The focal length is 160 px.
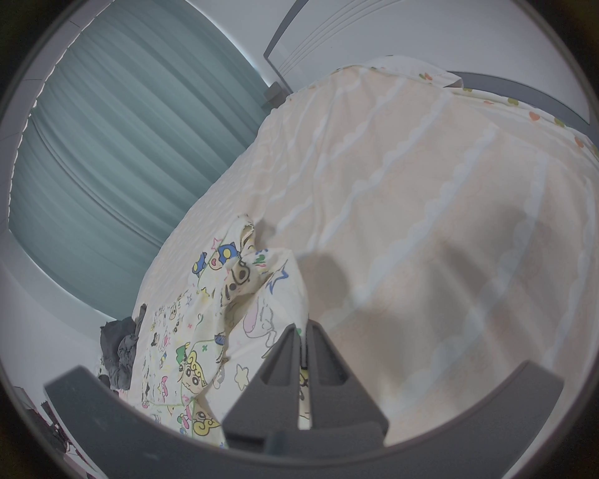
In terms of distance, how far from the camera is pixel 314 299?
0.14 meters

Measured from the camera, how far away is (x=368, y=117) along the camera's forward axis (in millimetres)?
193

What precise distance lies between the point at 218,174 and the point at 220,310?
1446mm

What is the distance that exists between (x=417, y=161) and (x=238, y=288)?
229 millimetres

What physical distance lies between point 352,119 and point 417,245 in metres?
0.21

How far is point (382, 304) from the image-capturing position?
10.3 cm

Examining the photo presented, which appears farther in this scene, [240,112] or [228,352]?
[240,112]

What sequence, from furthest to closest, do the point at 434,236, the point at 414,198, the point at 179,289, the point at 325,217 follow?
the point at 179,289 → the point at 325,217 → the point at 414,198 → the point at 434,236

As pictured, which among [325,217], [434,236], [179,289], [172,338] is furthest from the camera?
[179,289]

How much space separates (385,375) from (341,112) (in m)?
0.32

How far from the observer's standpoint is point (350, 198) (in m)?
0.17

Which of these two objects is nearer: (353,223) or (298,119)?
(353,223)

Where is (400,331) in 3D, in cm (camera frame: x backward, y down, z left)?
(-8.7, 6.1, -6.7)

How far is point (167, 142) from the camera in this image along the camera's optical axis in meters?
0.94

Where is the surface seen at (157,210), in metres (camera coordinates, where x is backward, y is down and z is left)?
(-1.163, -0.264, 1.287)

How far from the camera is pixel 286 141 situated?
320mm

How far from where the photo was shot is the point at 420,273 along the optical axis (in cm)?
9.8

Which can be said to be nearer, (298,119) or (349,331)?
(349,331)

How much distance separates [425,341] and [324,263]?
10.4 centimetres

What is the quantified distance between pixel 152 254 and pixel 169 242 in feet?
2.47

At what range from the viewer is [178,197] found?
1206 mm

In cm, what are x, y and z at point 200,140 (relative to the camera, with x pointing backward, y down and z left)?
(-106.5, -81.4, 80.6)

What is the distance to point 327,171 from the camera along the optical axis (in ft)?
0.68
